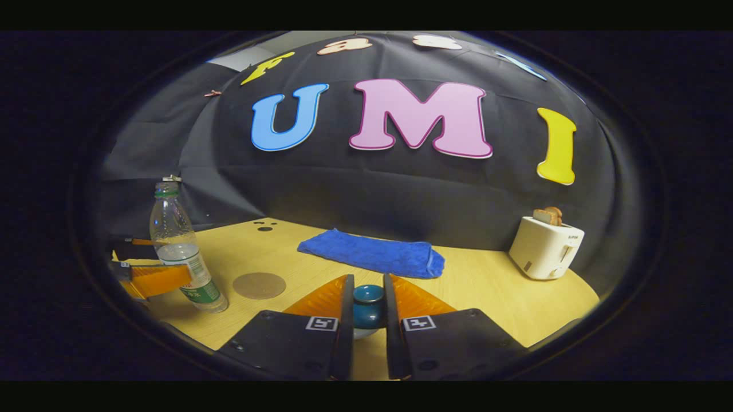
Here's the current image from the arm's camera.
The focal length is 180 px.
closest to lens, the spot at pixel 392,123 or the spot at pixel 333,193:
The spot at pixel 392,123
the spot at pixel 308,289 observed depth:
25.0 cm
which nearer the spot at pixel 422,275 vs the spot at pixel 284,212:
The spot at pixel 422,275
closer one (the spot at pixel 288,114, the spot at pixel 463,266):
The spot at pixel 463,266
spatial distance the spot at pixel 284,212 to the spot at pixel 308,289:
44.3 cm
